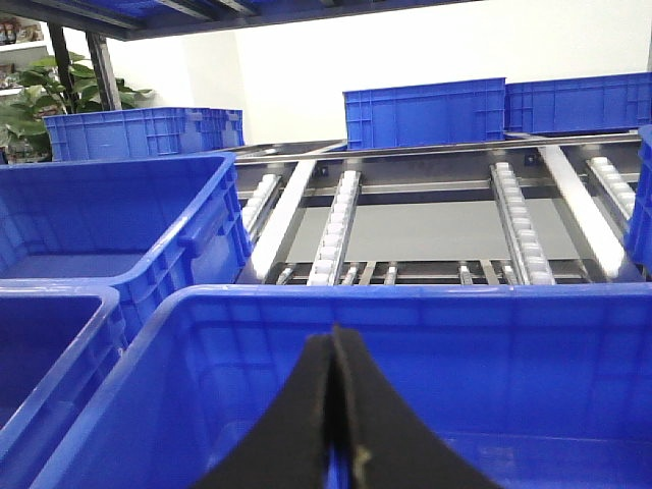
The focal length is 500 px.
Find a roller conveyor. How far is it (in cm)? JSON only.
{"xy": [605, 177], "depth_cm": 91.5}
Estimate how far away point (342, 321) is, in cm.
41.8
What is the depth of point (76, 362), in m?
0.381
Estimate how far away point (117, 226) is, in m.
0.826
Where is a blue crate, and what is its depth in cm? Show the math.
Pixel: (460, 111)
Edge pixels: (346, 120), (504, 108)
Size in pixels = √((504 − 346)² + (120 − 108)²) = 158 px
Physical size ≈ 43.1 cm
Distance from the camera = focal length × physical size ÷ size in pixels = 500 × 43.1 ÷ 158 = 136.4 cm
